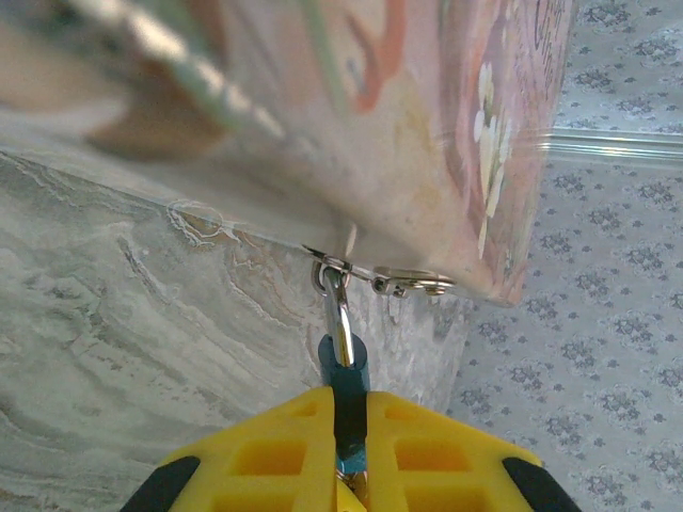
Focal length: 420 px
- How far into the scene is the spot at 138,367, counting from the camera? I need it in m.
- That's 0.120 m.
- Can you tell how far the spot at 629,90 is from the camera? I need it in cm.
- The depth is 60.9 cm.
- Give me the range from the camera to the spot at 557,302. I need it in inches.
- Approximately 26.7 in.
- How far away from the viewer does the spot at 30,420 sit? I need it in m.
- Around 0.096 m.
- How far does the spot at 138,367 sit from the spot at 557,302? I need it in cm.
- Best guess: 69.1 cm.
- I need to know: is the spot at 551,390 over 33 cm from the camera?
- yes
